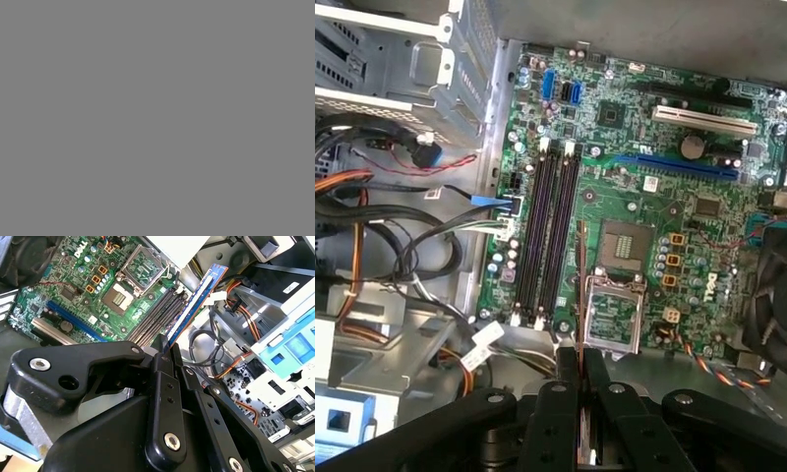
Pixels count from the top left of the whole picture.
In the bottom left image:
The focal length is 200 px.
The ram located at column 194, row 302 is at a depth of 147 millimeters.
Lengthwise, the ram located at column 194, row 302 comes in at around 66 millimeters.
